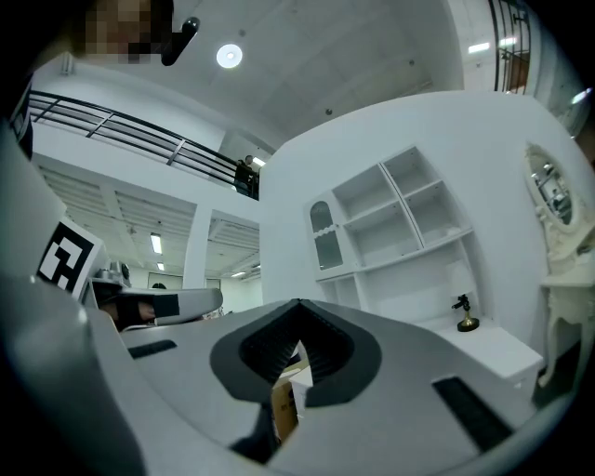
Q: what is distance of the spot at pixel (254, 284) to the camera
Give it in feet. Answer in a sentence.
A: The scene depth at the spot at pixel (254, 284) is 20 feet.
Q: Distance between the spot at pixel (190, 172) and the door at (324, 238) please
Give it in feet. Answer in a sentence.
A: In the real scene, the spot at pixel (190, 172) and the door at (324, 238) are separated by 8 feet, point to point.
Q: Estimate the camera's range to the door at (324, 238). Give it in feet. Answer in a sentence.
A: From the look of it, the door at (324, 238) is 3 feet from the camera.
